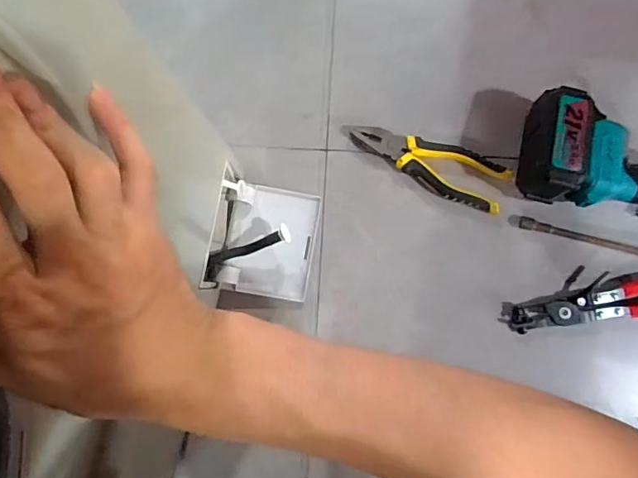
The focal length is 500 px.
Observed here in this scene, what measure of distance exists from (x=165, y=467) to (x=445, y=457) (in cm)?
36.8

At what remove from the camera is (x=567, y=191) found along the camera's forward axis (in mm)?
489

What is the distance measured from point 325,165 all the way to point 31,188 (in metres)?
0.415

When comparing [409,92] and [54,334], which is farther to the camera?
[409,92]

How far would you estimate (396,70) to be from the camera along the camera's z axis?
1.864ft

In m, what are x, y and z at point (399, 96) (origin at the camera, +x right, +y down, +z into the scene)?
(0.094, -0.166, 0.567)

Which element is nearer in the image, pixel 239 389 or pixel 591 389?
pixel 239 389

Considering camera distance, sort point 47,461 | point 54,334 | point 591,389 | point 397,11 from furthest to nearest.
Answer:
point 397,11
point 591,389
point 47,461
point 54,334

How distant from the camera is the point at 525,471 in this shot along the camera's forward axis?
8.50 inches

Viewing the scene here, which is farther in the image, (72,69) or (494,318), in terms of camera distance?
(494,318)

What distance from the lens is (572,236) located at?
1.706 ft

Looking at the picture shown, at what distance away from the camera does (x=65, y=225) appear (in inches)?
7.58

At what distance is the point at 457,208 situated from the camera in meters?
0.545

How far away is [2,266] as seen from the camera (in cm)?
18.6

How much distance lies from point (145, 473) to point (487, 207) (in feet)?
1.417

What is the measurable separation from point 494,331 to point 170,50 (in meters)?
0.508

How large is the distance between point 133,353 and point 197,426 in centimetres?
4.3

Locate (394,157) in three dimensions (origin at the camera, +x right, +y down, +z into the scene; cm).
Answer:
(8.5, -9.2, 55.4)

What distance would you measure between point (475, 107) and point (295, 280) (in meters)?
0.285

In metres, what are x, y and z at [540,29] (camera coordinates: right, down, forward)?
(0.258, -0.244, 0.558)

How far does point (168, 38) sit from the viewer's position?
61.6 centimetres

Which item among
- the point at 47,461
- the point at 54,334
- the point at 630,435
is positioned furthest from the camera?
the point at 47,461

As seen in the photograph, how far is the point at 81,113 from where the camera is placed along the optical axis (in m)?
0.222
